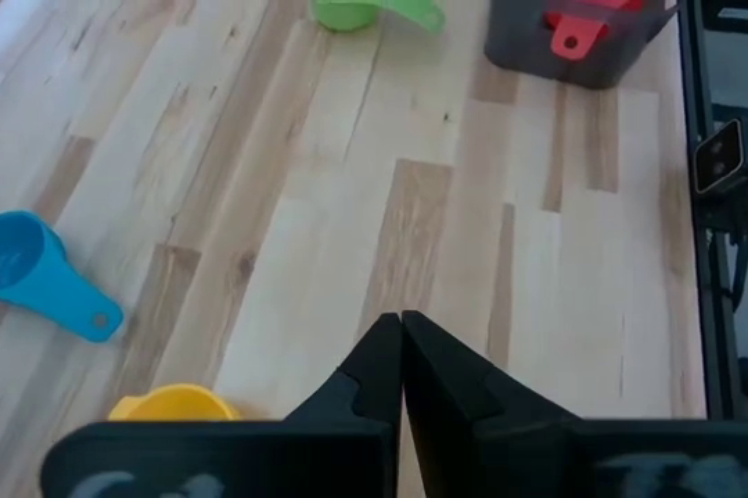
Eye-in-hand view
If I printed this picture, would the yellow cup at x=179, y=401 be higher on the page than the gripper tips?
No.

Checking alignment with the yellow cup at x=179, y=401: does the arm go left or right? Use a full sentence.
Relative to my fingers, the yellow cup at x=179, y=401 is on my left.

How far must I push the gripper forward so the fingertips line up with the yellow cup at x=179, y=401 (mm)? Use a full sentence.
The approach-axis offset between the TCP and the yellow cup at x=179, y=401 is 133 millimeters.

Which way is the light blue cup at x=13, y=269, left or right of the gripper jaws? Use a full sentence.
To bring the tool in line with the light blue cup at x=13, y=269, nudge it left.

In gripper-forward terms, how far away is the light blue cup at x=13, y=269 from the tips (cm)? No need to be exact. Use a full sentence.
The axial distance from the jaws to the light blue cup at x=13, y=269 is 22 centimeters.

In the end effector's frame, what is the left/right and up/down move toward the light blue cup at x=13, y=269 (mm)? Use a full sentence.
It's 280 millimeters to the left and 74 millimeters down in the gripper's frame.

